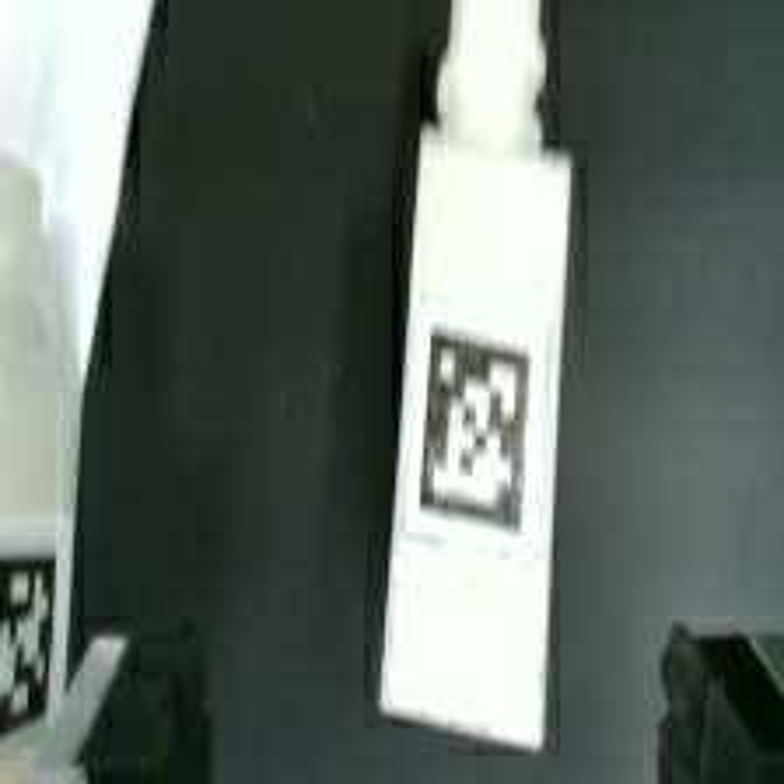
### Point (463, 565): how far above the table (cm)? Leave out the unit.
2.8

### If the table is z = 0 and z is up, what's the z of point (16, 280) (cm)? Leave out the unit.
2.0

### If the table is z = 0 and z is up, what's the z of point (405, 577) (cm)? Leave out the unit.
2.8

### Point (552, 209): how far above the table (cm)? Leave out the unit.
3.1

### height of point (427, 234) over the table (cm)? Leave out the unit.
3.0

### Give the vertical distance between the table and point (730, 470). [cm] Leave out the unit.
0.0

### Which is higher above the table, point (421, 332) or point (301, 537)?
point (421, 332)

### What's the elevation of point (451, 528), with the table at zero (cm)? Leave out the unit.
2.8

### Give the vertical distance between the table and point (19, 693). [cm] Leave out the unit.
1.7

